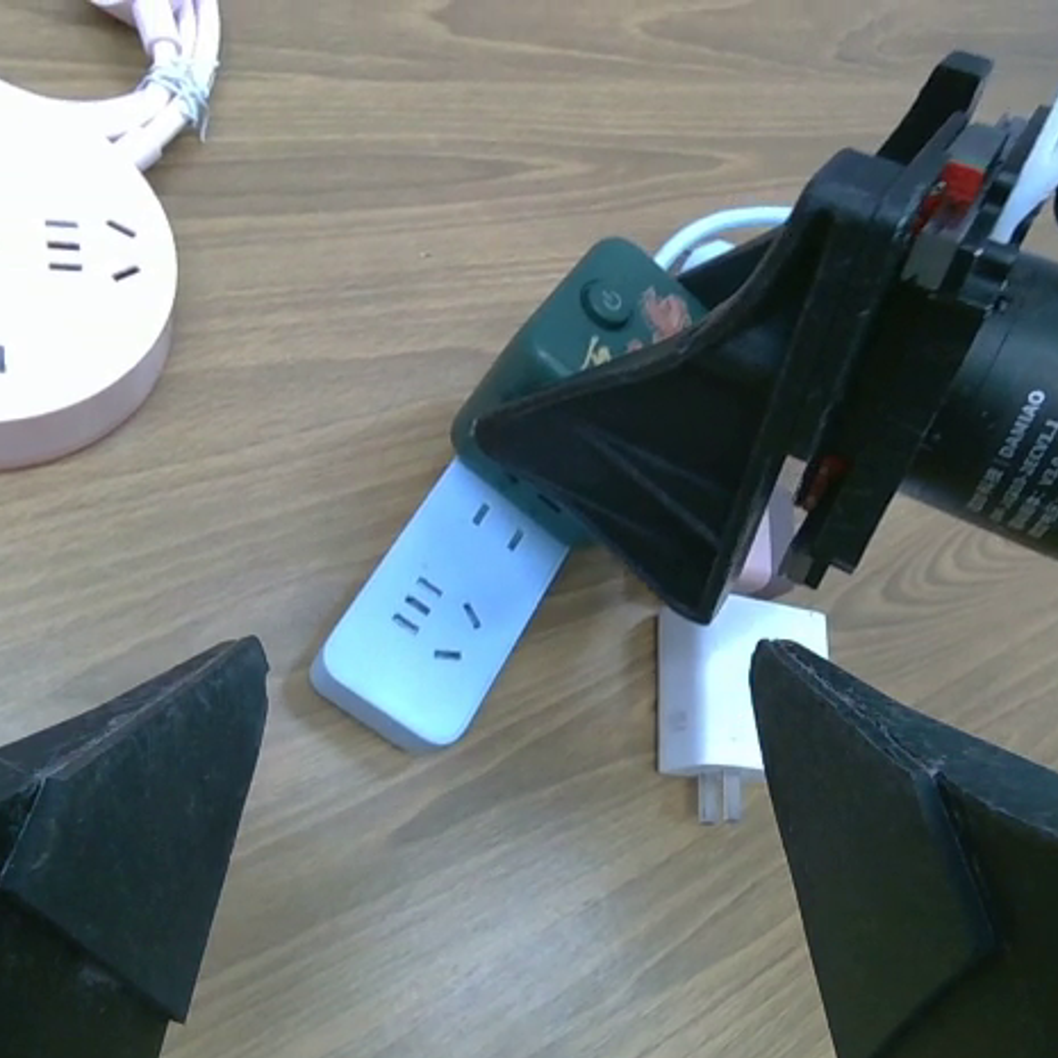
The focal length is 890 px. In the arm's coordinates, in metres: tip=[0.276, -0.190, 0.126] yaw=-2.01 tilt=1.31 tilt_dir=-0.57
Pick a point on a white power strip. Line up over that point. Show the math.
White power strip: at (424, 642)
Spot straight below the gripper: (343, 764)
Error right in the picture ≈ 0.013 m
Error up in the picture ≈ 0.029 m
Picture right, in the arm's axes = (cos(yaw), sin(yaw)) = (cos(-2.01), sin(-2.01)) = (-0.425, -0.905)
Picture up, in the arm's axes = (-sin(yaw), cos(yaw)) = (0.905, -0.425)
Move = error right × picture right + error up × picture up = 0.013 × (-0.425, -0.905) + 0.029 × (0.905, -0.425) = (0.021, -0.024) m
Target = tip + move = (0.276, -0.190) + (0.021, -0.024) = (0.297, -0.214) m
Length of the move = √(0.021² + (-0.024)²) = 0.032 m
Lined up to begin with (within 0.02 m)? 0.032 ≥ 0.02, so no
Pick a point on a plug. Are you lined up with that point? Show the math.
Plug: at (706, 711)
Spot straight below the gripper: (343, 764)
Error right in the picture ≈ 0.105 m
Error up in the picture ≈ 0.019 m
Picture right, in the arm's axes = (cos(yaw), sin(yaw)) = (cos(-2.01), sin(-2.01)) = (-0.425, -0.905)
Picture up, in the arm's axes = (-sin(yaw), cos(yaw)) = (0.905, -0.425)
Move = error right × picture right + error up × picture up = 0.105 × (-0.425, -0.905) + 0.019 × (0.905, -0.425) = (-0.027, -0.103) m
Target = tip + move = (0.276, -0.190) + (-0.027, -0.103) = (0.249, -0.293) m
Length of the move = √((-0.027)² + (-0.103)²) = 0.106 m
Lined up (within 0.02 m)? 0.106 ≥ 0.02, so no
